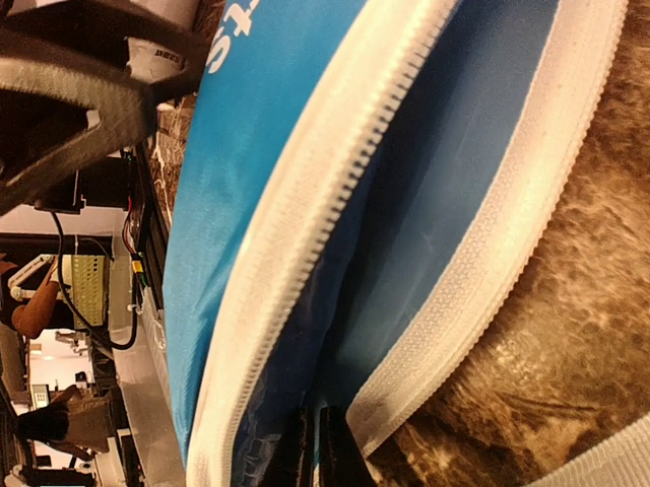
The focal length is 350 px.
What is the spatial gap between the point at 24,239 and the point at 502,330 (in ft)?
2.43

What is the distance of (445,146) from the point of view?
0.205 feet

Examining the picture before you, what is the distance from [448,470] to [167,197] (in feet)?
0.91

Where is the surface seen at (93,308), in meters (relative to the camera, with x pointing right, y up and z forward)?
(-0.579, -0.169, 0.772)

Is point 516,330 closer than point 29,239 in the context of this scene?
Yes

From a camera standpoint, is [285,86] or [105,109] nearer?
[285,86]

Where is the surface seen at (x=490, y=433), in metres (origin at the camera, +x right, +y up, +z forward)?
(0.040, -0.044, 0.065)

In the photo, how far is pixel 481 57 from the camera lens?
0.175 feet

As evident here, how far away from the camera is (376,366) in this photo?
0.255 feet

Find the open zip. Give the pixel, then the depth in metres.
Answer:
(335, 194), 0.049 metres

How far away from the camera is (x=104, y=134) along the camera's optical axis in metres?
0.08

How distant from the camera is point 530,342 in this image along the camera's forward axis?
0.06m

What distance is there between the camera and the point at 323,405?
0.285 ft

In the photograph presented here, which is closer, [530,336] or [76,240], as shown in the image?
[530,336]

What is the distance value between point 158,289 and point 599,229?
1.027 ft

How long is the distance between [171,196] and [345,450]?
0.25 meters

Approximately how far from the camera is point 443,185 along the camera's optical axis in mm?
65

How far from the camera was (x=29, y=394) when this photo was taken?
85.34 inches
